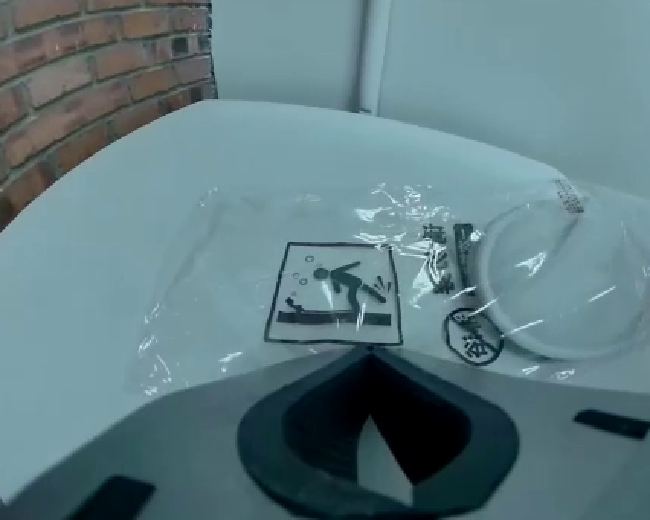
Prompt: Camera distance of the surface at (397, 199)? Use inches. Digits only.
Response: 8.0

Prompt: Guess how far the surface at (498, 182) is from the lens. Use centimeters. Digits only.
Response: 24.1

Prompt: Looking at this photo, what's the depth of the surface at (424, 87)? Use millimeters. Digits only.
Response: 363

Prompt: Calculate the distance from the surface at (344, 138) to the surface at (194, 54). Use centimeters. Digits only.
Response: 46.9

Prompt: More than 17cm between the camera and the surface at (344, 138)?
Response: Yes

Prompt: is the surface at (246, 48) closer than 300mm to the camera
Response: No

